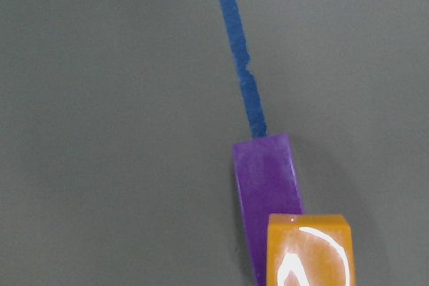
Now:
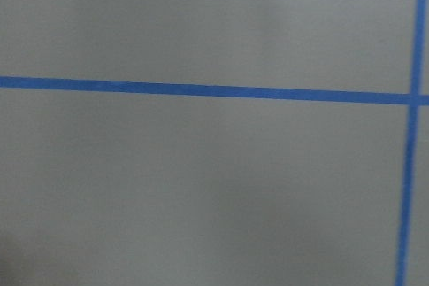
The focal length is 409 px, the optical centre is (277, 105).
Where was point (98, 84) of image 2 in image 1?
out of view
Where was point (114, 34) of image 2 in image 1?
out of view
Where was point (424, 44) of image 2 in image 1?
out of view
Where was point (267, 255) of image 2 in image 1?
out of view
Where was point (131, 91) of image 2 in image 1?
out of view
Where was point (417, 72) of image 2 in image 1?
out of view
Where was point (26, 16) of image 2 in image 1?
out of view
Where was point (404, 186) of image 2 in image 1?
out of view
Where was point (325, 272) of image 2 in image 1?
out of view
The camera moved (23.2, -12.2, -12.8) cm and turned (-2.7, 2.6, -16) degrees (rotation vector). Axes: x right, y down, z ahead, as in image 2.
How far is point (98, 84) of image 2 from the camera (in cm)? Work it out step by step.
Match in image 1: out of view, so can't triangulate
Estimated depth: about 36.8 cm
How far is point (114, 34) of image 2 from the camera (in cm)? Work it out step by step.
Match in image 1: out of view, so can't triangulate
Estimated depth: about 36.7 cm
